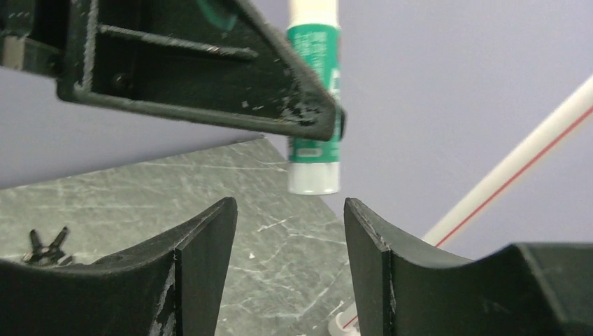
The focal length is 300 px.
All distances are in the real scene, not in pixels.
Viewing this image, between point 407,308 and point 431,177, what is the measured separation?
602mm

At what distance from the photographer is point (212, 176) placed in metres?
0.746

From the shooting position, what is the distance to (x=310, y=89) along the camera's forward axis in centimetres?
9.9

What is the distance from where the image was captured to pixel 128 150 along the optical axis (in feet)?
2.239

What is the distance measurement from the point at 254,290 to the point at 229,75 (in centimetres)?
54.1

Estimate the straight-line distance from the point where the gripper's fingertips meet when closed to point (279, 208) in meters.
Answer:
0.605

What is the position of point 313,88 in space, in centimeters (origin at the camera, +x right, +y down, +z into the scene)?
(0.4, -2.5, 9.9)

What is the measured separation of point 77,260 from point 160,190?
0.201 m

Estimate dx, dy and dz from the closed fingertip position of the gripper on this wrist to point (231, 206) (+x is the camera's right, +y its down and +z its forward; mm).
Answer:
(-25, -1, -15)

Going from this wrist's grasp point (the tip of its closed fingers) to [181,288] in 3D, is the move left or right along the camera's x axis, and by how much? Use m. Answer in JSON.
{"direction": "left", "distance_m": 0.026}

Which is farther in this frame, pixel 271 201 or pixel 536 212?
pixel 271 201

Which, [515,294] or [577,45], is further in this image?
[577,45]

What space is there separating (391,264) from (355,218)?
0.134 ft

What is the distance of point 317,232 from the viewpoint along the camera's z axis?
2.407ft

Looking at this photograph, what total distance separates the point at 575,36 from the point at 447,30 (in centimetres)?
18.0

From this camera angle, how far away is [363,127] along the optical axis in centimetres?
70.3

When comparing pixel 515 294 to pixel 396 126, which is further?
pixel 396 126

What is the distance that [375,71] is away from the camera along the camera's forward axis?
0.652 m

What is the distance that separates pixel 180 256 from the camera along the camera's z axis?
3.11 inches

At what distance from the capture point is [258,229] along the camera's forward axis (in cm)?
67.7

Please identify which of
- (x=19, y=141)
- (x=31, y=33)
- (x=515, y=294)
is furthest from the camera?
(x=19, y=141)

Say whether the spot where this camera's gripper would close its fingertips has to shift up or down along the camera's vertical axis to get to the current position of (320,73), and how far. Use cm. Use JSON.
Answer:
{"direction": "up", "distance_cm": 5.2}

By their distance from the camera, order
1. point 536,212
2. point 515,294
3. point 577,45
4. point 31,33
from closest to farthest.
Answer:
point 515,294 < point 31,33 < point 577,45 < point 536,212

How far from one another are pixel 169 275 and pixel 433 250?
6.9cm

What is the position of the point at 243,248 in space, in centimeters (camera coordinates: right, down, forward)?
(-12.2, 16.9, 62.9)

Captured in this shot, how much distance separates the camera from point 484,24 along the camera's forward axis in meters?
0.496

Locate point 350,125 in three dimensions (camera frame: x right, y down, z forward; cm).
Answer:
(11.7, -9.8, 72.9)
